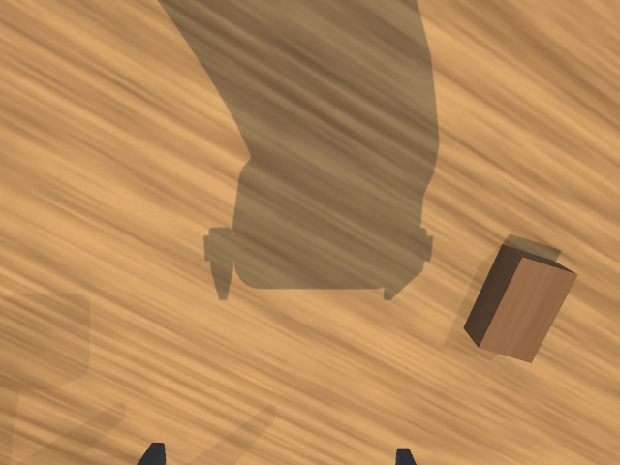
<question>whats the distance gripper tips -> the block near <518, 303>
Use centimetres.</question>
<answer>12.5 cm</answer>
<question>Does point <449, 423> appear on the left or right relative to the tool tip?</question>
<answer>Right</answer>
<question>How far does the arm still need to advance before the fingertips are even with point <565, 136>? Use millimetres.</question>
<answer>84 mm</answer>
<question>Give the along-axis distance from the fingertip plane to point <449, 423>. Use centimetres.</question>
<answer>8.5 cm</answer>
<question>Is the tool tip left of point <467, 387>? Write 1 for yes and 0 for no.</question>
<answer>1</answer>
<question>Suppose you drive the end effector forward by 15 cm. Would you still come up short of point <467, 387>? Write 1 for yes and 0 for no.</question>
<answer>0</answer>
